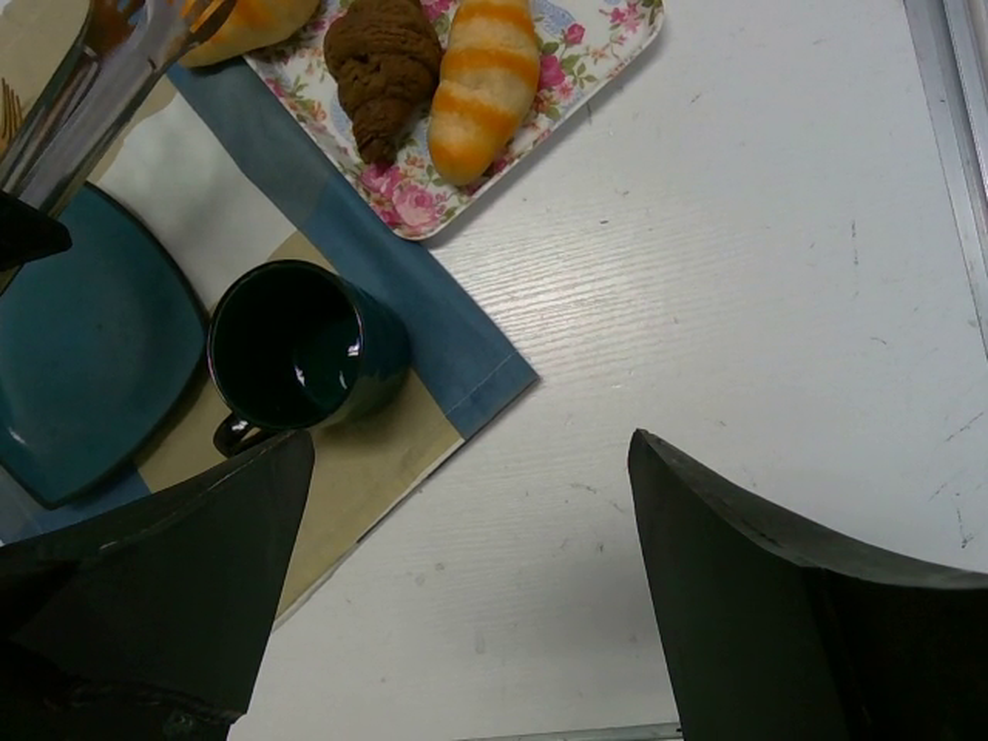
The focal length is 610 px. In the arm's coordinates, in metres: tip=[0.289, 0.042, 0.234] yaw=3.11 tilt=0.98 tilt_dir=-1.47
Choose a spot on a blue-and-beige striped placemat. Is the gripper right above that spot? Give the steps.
Blue-and-beige striped placemat: at (456, 348)
Where the gripper would land: (552, 435)
Error right in the picture: about -0.058 m
Error up in the picture: about 0.053 m
Picture right, in the arm's axes = (cos(yaw), sin(yaw)) = (cos(3.11), sin(3.11)) = (-1.000, 0.032)
Picture up, in the arm's axes = (-sin(yaw), cos(yaw)) = (-0.032, -1.000)
Move = error right * picture right + error up * picture up = -0.058 * (-1.000, 0.032) + 0.053 * (-0.032, -1.000) = (0.056, -0.055) m
Target = tip + move = (0.289, 0.042) + (0.056, -0.055) = (0.345, -0.013) m
Distance to move = sqrt(0.056^2 + (-0.055)^2) = 0.078 m
Lined up (within 0.02 m)? 0.078 >= 0.02, so no
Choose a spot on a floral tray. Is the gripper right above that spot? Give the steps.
Floral tray: at (595, 47)
Where the gripper would land: (552, 435)
Error right in the picture: about 0.027 m
Error up in the picture: about 0.241 m
Picture right, in the arm's axes = (cos(yaw), sin(yaw)) = (cos(3.11), sin(3.11)) = (-1.000, 0.032)
Picture up, in the arm's axes = (-sin(yaw), cos(yaw)) = (-0.032, -1.000)
Move = error right * picture right + error up * picture up = 0.027 * (-1.000, 0.032) + 0.241 * (-0.032, -1.000) = (-0.035, -0.240) m
Target = tip + move = (0.289, 0.042) + (-0.035, -0.240) = (0.254, -0.198) m
Distance to move = sqrt((-0.035)^2 + (-0.240)^2) = 0.243 m
Lined up (within 0.02 m)? 0.243 >= 0.02, so no
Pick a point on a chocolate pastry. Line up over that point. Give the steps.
Chocolate pastry: at (383, 70)
Where the gripper would land: (552, 435)
Error right in the picture: about -0.094 m
Error up in the picture: about 0.212 m
Picture right, in the arm's axes = (cos(yaw), sin(yaw)) = (cos(3.11), sin(3.11)) = (-1.000, 0.032)
Picture up, in the arm's axes = (-sin(yaw), cos(yaw)) = (-0.032, -1.000)
Move = error right * picture right + error up * picture up = -0.094 * (-1.000, 0.032) + 0.212 * (-0.032, -1.000) = (0.087, -0.215) m
Target = tip + move = (0.289, 0.042) + (0.087, -0.215) = (0.376, -0.173) m
Distance to move = sqrt(0.087^2 + (-0.215)^2) = 0.232 m
Lined up already (within 0.02 m)? 0.232 >= 0.02, so no
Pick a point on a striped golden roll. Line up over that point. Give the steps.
Striped golden roll: at (482, 85)
Where the gripper would land: (552, 435)
Error right in the picture: about -0.036 m
Error up in the picture: about 0.202 m
Picture right, in the arm's axes = (cos(yaw), sin(yaw)) = (cos(3.11), sin(3.11)) = (-1.000, 0.032)
Picture up, in the arm's axes = (-sin(yaw), cos(yaw)) = (-0.032, -1.000)
Move = error right * picture right + error up * picture up = -0.036 * (-1.000, 0.032) + 0.202 * (-0.032, -1.000) = (0.030, -0.203) m
Target = tip + move = (0.289, 0.042) + (0.030, -0.203) = (0.319, -0.161) m
Distance to move = sqrt(0.030^2 + (-0.203)^2) = 0.205 m
Lined up already (within 0.02 m)? 0.205 >= 0.02, so no
